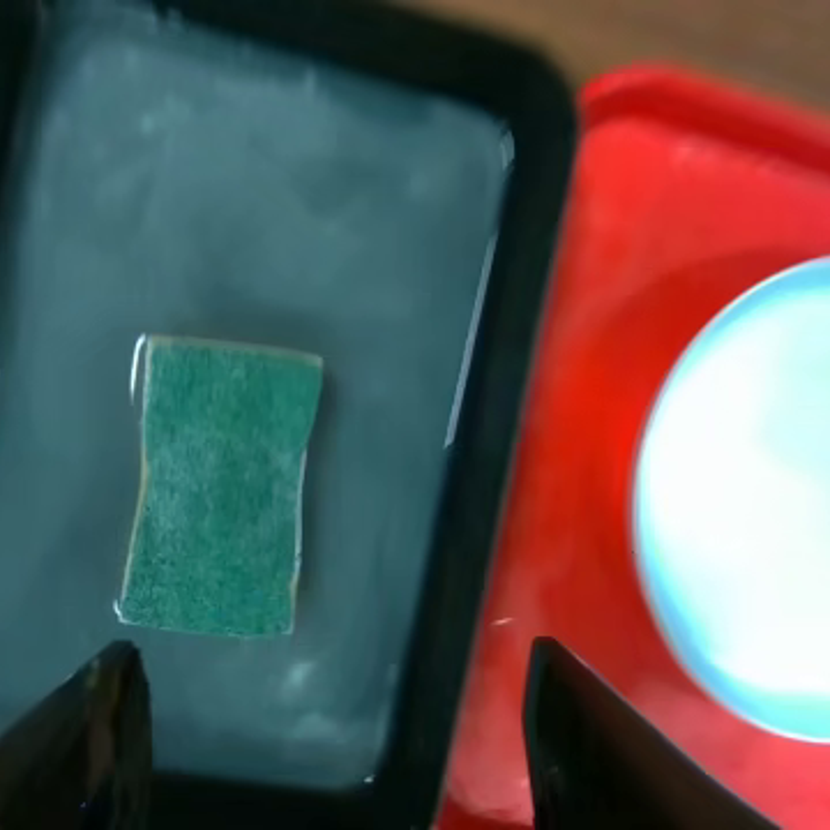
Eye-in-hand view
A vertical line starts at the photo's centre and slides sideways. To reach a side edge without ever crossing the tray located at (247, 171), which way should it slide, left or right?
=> Right.
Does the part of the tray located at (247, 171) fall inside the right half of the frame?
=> No.
